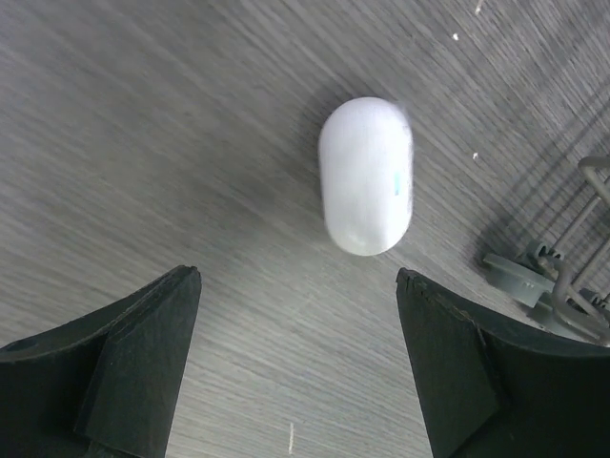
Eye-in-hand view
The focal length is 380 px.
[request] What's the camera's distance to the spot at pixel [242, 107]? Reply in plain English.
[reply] Along the camera's viewing axis, the spot at pixel [242, 107] is 15.0 cm out.
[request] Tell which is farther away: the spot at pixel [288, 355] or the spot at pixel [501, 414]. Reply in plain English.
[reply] Of the spot at pixel [288, 355] and the spot at pixel [501, 414], the one with the larger depth is the spot at pixel [288, 355].
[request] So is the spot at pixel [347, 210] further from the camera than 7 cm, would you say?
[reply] yes
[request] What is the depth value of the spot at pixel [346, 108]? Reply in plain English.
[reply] In camera coordinates, the spot at pixel [346, 108] has a depth of 14.6 cm.
